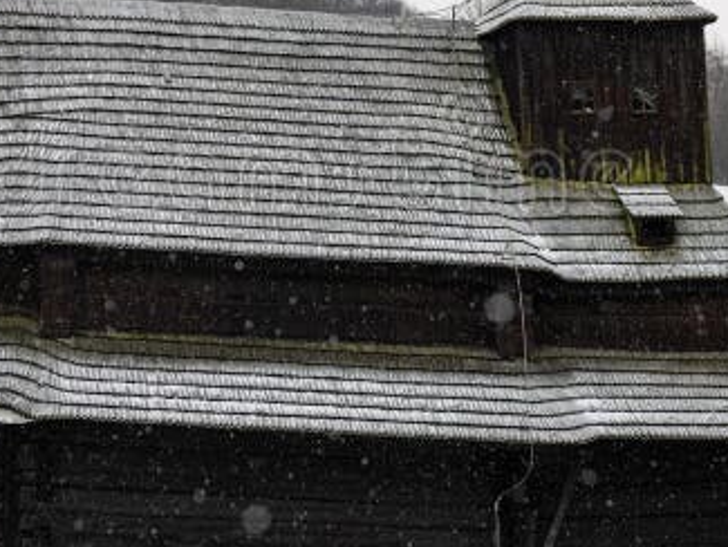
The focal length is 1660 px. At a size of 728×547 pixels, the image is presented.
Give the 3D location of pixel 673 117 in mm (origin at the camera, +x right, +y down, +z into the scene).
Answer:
(3645, -1838, 19634)

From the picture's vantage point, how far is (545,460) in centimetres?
1726

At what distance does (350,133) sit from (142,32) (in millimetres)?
2779

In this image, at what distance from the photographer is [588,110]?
1945 centimetres

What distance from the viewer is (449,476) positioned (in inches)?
688

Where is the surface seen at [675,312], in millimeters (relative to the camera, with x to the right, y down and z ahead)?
(3395, 420, 18325)

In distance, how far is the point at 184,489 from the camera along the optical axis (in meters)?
16.9

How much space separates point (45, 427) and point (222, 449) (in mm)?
1806

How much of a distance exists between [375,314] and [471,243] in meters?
1.27

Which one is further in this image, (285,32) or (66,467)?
(285,32)

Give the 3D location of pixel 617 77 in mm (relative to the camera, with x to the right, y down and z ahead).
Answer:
(2985, -2311, 19582)

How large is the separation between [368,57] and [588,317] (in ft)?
13.5

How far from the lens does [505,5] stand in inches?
795

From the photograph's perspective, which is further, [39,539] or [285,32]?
[285,32]

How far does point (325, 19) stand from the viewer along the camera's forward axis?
2021 centimetres

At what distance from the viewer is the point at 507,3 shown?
66.2 ft

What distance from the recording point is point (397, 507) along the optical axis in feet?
56.9

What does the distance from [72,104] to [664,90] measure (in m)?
6.92

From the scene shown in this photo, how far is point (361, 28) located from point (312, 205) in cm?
334

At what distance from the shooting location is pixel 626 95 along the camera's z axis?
19569 millimetres
